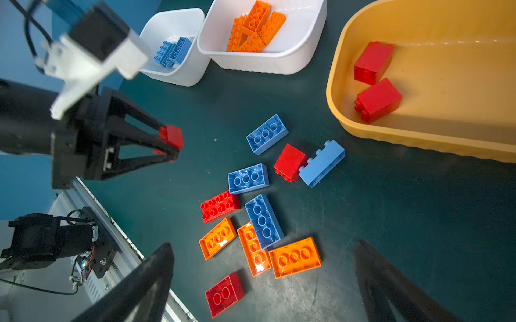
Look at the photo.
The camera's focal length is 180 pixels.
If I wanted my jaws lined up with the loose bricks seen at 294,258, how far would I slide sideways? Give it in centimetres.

5.0 centimetres right, roughly.

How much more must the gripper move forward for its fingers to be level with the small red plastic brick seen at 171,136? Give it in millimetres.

141 millimetres or so.

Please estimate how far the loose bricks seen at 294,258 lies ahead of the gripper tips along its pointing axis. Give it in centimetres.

Estimated 9.8 centimetres.

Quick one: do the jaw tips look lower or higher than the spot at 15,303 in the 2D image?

The jaw tips are higher in the 2D image.

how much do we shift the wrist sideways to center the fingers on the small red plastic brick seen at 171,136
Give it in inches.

Maybe 4.1 inches left.

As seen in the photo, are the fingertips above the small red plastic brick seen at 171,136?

No.

